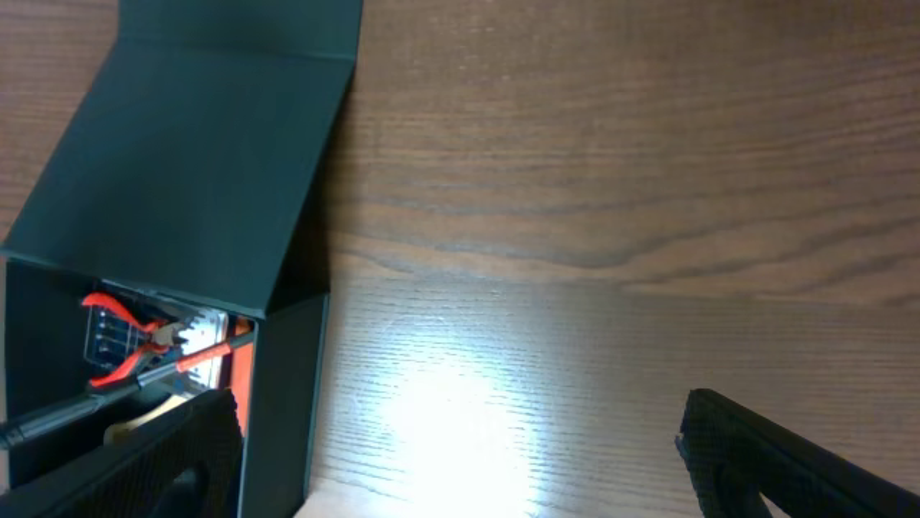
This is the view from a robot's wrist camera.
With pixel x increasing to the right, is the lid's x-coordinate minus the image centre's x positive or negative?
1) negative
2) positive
1) negative
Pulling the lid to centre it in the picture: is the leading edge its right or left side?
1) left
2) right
2) right
